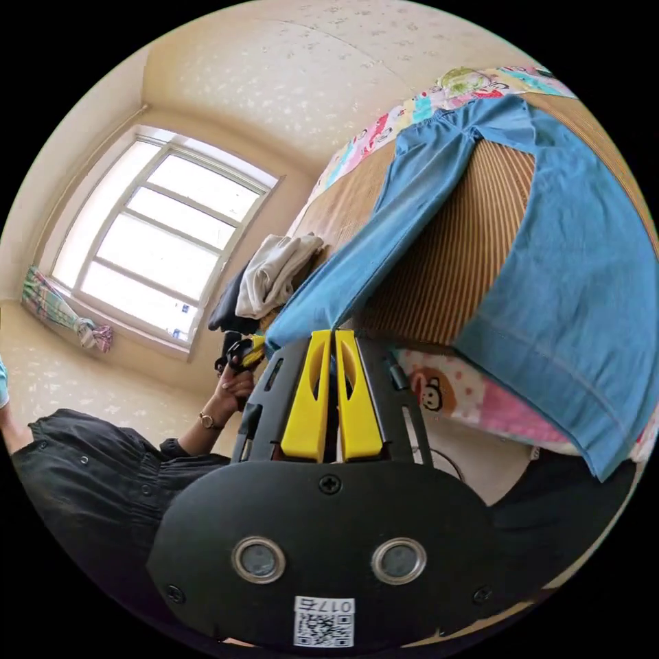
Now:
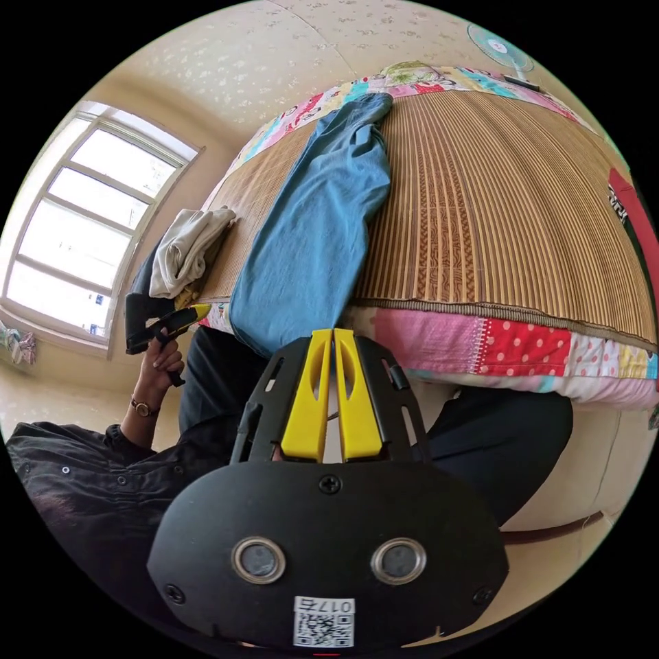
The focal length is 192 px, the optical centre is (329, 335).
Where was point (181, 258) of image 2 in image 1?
[269, 283]
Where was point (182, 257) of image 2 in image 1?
[270, 281]
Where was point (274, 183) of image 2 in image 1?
[361, 210]
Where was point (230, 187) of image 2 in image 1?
[314, 214]
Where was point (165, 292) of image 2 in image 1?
[252, 313]
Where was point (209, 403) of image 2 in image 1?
hidden
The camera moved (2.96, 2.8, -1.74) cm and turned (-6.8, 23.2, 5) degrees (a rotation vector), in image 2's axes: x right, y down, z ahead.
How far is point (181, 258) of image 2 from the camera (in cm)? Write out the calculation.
Match in image 1: (269, 283)
Lens distortion: too large to triangulate
Estimated depth ≈ 38.5 cm
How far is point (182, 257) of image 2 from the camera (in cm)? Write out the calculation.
Match in image 1: (270, 281)
Lens distortion: too large to triangulate
Estimated depth ≈ 38.4 cm
